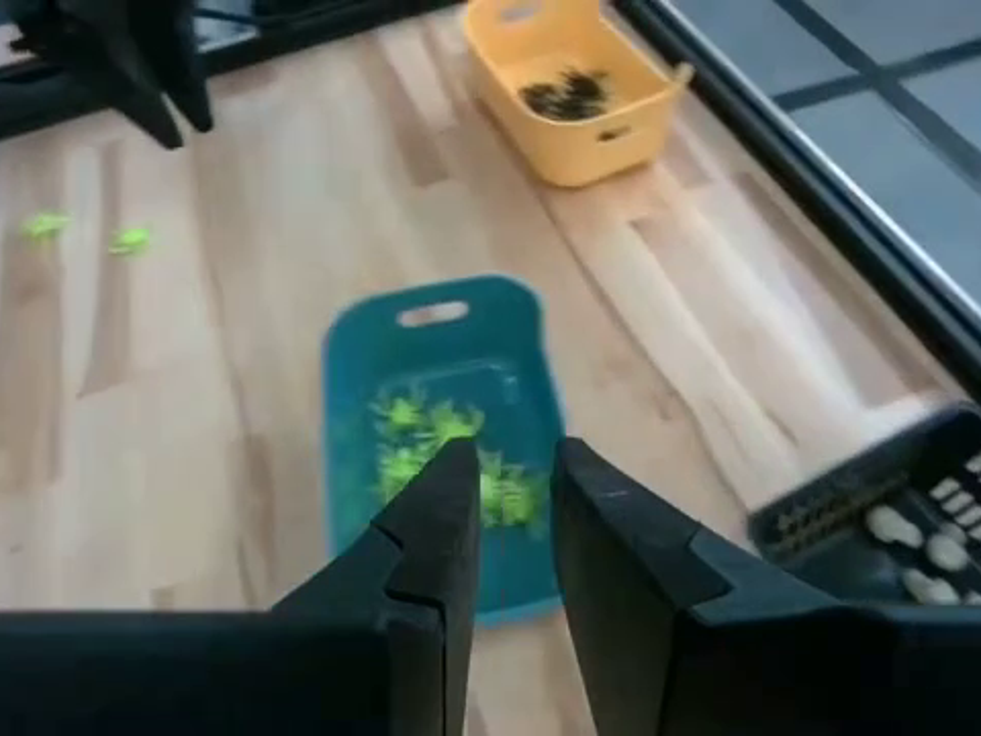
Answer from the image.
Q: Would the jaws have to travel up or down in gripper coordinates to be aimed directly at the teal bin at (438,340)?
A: down
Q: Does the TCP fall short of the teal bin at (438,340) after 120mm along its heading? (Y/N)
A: Y.
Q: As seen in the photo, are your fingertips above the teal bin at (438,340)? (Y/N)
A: N.
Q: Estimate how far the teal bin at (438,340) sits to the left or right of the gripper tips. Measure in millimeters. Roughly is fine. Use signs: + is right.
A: -24
